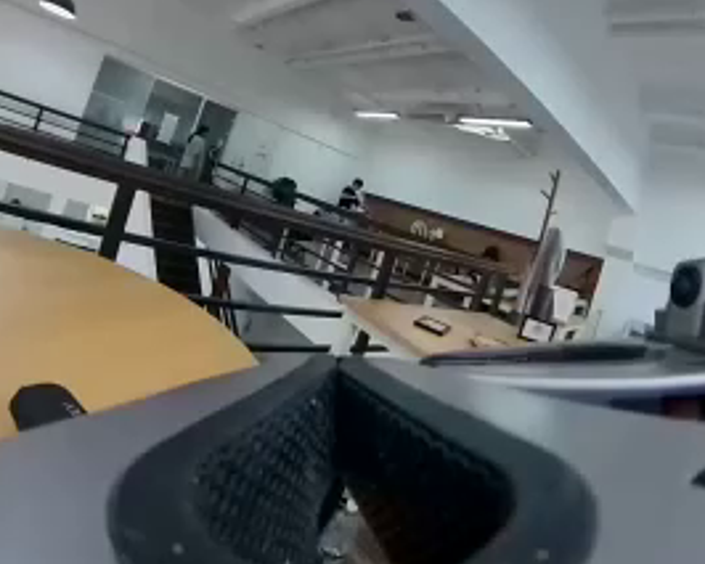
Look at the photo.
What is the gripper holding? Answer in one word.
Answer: Nothing
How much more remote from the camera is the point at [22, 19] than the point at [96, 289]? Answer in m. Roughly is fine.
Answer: Roughly 3.0 m farther from the camera.
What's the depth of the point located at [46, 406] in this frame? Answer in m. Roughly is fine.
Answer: About 0.4 m from the camera.
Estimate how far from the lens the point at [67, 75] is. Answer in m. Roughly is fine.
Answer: I'd say 4.6 m.
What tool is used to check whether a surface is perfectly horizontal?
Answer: A spirit level
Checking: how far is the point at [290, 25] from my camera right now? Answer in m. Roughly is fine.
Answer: Approximately 5.1 m.
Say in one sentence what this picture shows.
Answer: A gripper's dark fingers are in the foreground of a tilted view of a large white room with tables, dark railings and a few people in the background.
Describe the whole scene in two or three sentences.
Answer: The view is tilted and looks over a pair of dark, textured gripper fingers toward a bright indoor space with white walls and ceiling lights. A yellow-orange tabletop with a curved edge is on the left with a dark object on it, and a light wooden table stands further back. Dark railings run across the middle, with a few people and more tables beyond them.
